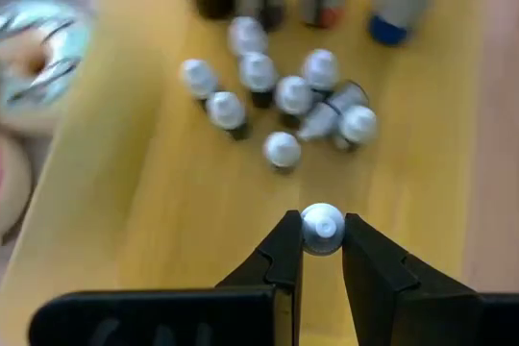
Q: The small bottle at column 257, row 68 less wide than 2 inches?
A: yes
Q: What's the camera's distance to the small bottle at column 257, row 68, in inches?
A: 6.7 inches
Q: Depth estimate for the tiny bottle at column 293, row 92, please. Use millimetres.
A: 169 millimetres
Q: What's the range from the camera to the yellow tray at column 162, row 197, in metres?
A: 0.197 metres
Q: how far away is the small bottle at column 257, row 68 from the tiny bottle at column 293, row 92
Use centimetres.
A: 2.4 centimetres
